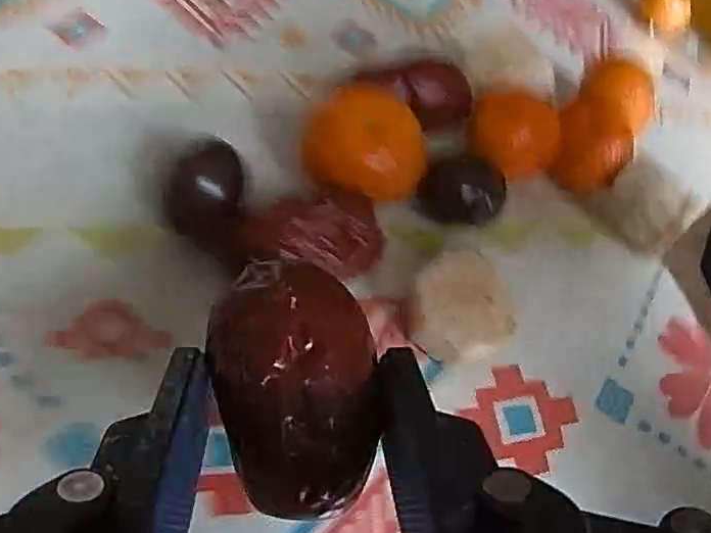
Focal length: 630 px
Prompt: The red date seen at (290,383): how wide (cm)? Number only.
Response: 2.9

